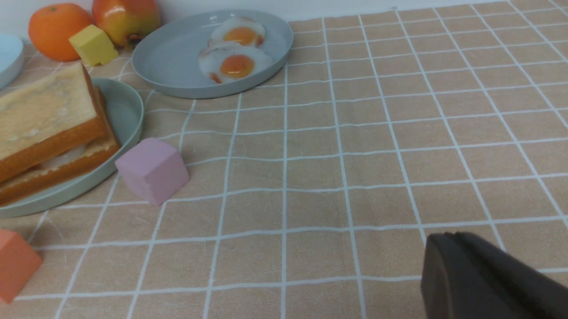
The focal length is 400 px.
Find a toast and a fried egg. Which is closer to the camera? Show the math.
Toast: at (52, 121), depth ≈ 33.3 cm
Fried egg: at (239, 30), depth ≈ 50.6 cm
Compare the depths: 33.3 < 50.6
Closer to the camera: toast
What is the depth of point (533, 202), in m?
0.29
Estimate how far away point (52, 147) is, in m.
0.32
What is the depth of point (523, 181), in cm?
30.0
